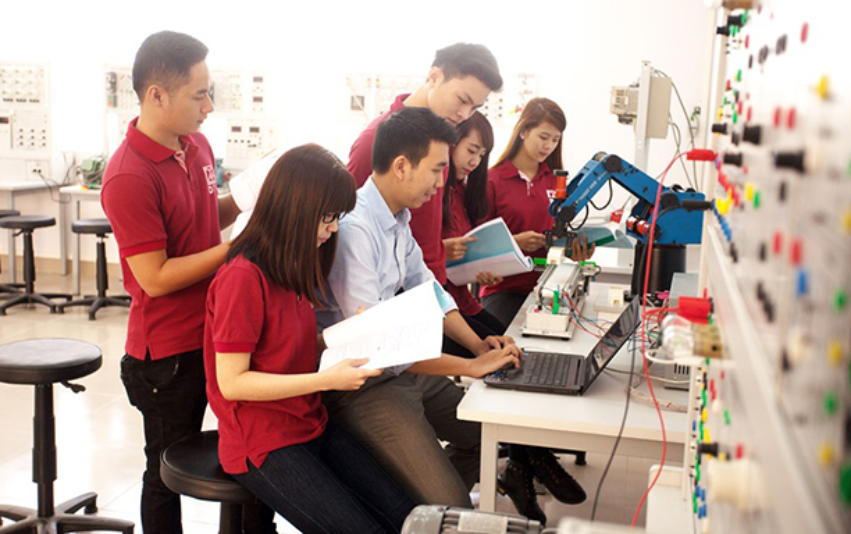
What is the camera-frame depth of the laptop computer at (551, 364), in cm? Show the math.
Edge pixels: (487, 385), (639, 312)
Real size across the view ≈ 39.4 cm
Apparent size = √((639 - 487)² + (385 - 312)²) = 169 px
Focal length ≈ 840 px
Depth = focal length · real size / apparent size = 840 · 39.4 / 169 = 195.8 cm
